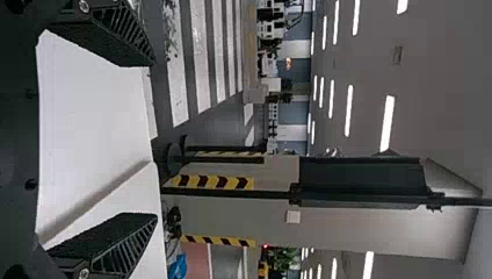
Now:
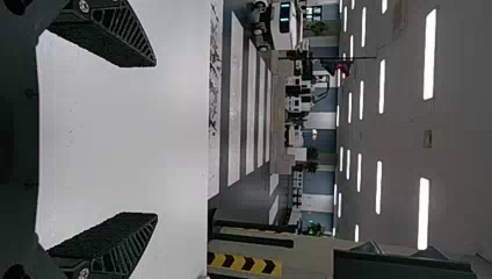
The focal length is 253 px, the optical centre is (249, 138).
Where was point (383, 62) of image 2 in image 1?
out of view
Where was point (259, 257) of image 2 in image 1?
[232, 176]
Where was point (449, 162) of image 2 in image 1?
[415, 77]
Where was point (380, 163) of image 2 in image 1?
[350, 87]
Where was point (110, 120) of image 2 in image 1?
out of view
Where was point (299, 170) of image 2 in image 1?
[274, 101]
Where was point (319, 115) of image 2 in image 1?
[294, 44]
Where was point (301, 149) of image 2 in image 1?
[275, 79]
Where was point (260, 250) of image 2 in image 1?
[233, 168]
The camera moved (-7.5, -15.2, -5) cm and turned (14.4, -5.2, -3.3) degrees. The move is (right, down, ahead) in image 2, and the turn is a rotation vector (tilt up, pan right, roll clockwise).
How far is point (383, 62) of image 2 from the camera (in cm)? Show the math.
Same point in image 1: out of view, so can't triangulate
Depth ≈ 587.1 cm
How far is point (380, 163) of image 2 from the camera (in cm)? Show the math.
Same point in image 1: (350, 87)
Lens distortion: small
Corrected for the turn = (350, 87) rotated by (-14.4, 5.2, 3.3) degrees = (377, 157)
Parallax in y = 157 − 163 = -6 px, too small to triangulate
Depth ≈ 596.1 cm
